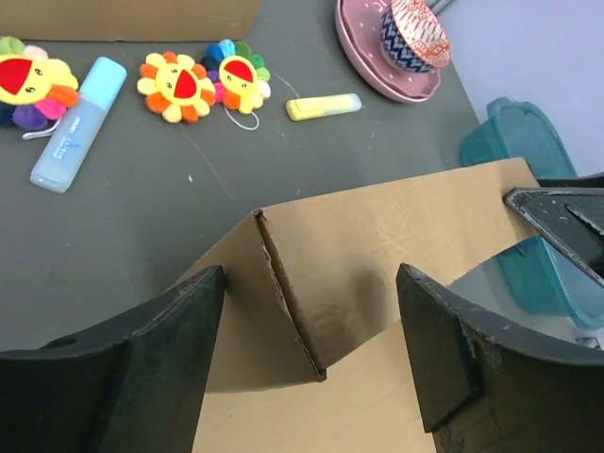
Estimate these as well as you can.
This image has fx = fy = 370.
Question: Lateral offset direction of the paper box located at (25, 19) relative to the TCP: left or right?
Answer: Left

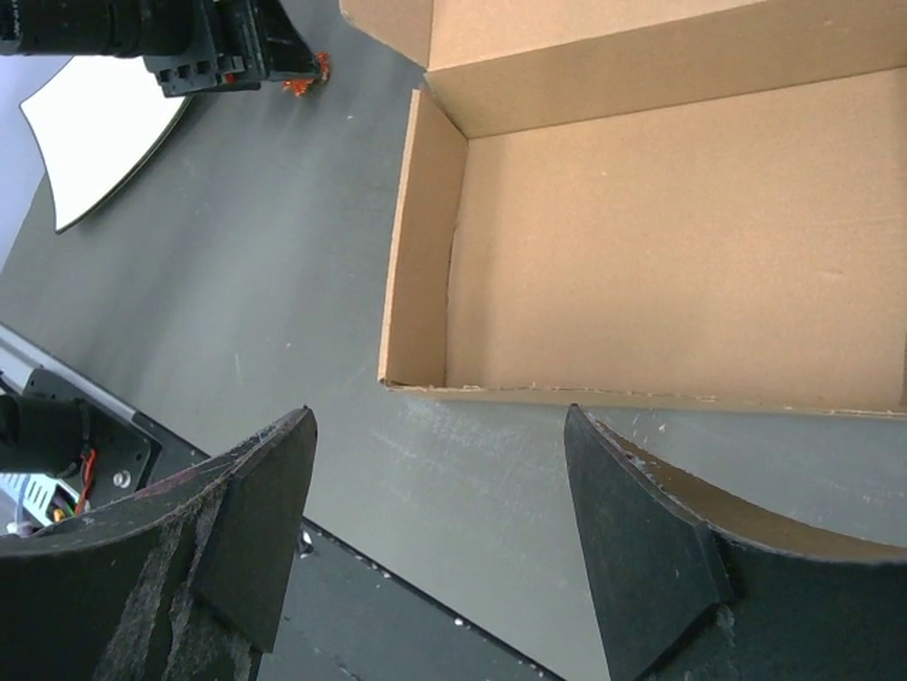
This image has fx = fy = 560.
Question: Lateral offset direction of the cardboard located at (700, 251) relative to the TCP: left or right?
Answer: Right

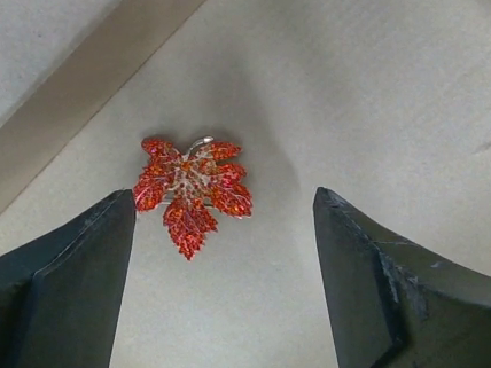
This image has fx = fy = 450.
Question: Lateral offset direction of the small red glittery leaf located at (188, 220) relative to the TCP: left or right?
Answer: Left

